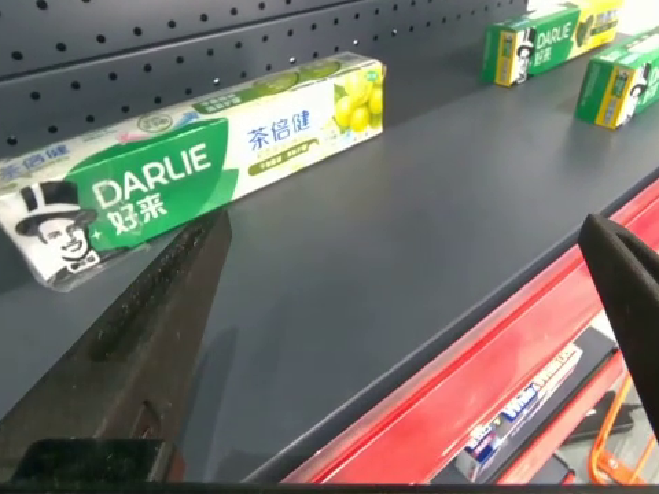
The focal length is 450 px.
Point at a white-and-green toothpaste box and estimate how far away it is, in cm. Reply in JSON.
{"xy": [87, 196], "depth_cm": 21.1}
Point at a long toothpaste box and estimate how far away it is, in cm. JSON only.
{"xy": [639, 69], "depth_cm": 31.5}
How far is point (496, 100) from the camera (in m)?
0.368
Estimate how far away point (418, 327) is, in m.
0.200
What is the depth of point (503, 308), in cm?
20.1
